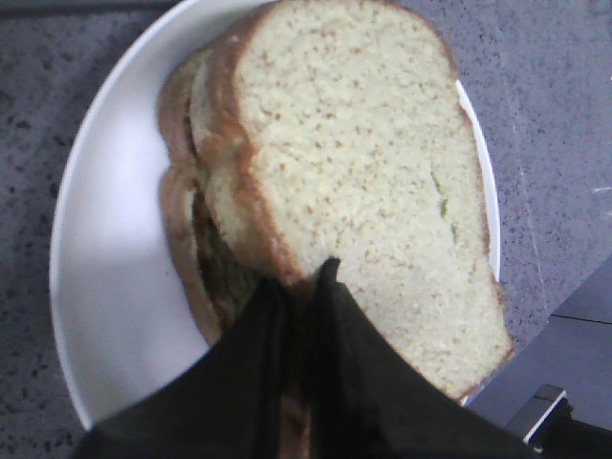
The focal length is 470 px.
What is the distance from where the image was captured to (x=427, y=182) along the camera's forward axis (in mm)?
154

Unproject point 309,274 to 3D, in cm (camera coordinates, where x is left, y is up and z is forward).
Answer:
(-0.1, -1.7, 12.0)

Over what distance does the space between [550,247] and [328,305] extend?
0.236m

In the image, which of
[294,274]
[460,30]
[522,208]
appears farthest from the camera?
[522,208]

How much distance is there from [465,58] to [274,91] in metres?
0.156

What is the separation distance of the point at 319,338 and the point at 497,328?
0.101m

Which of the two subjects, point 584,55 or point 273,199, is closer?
point 273,199

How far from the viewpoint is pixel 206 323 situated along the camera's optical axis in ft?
0.443

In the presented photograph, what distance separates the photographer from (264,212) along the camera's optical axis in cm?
11.4

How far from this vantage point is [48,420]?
121 mm

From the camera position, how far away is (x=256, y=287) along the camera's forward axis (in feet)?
0.398

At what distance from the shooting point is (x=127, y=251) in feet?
0.421

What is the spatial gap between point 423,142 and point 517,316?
0.529 feet

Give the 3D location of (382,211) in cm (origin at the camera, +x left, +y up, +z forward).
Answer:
(-2.3, -0.1, 14.0)

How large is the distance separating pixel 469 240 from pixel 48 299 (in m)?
0.133

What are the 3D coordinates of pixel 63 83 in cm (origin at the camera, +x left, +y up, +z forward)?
(6.4, 3.3, 12.5)

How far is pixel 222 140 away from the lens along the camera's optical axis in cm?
11.5

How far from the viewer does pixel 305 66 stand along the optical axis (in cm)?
12.7

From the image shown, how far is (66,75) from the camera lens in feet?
0.413

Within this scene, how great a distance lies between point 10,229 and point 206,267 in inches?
1.90

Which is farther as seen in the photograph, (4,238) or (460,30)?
(460,30)

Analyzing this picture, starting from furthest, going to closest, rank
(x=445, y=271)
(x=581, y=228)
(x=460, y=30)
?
(x=581, y=228), (x=460, y=30), (x=445, y=271)

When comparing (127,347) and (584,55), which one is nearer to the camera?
(127,347)
